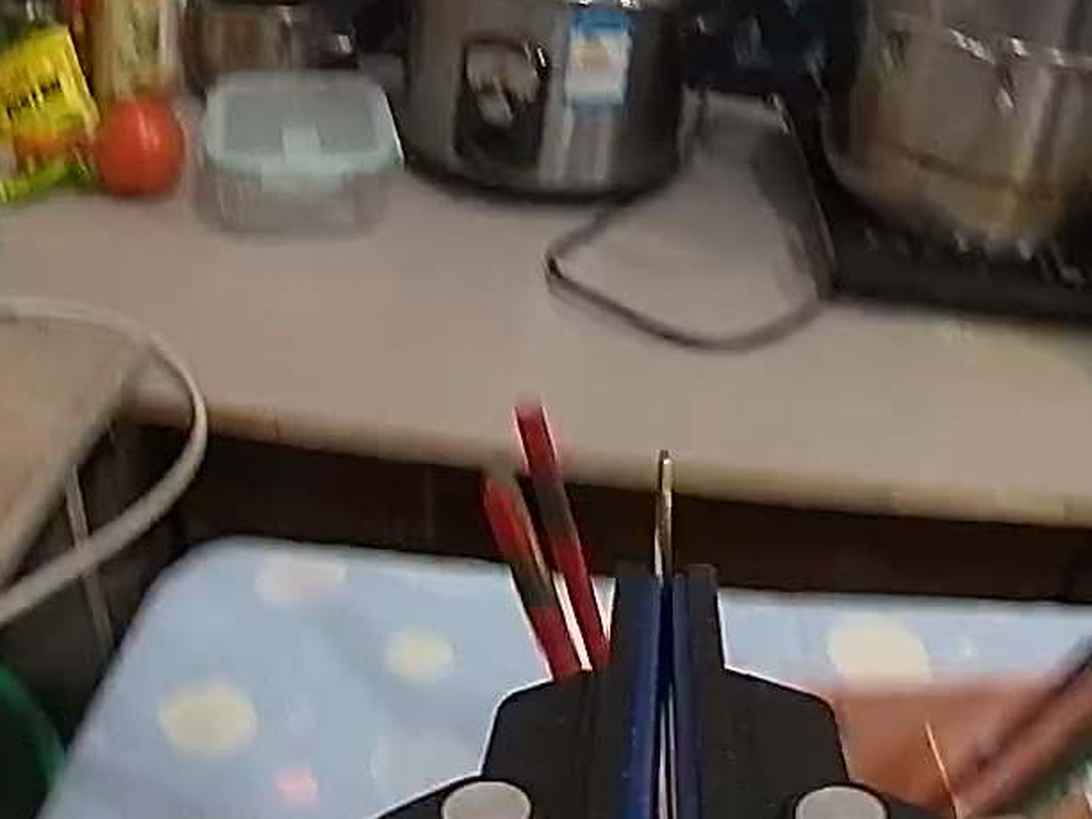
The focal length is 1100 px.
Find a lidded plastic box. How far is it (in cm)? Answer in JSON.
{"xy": [291, 148], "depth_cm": 74.7}
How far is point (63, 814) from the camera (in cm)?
37.8
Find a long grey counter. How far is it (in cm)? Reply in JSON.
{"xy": [484, 313], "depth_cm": 72.3}
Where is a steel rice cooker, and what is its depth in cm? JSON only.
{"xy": [548, 61], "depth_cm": 80.1}
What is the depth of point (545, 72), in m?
0.802
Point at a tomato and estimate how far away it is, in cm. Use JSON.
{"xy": [136, 143], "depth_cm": 76.5}
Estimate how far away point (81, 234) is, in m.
0.724
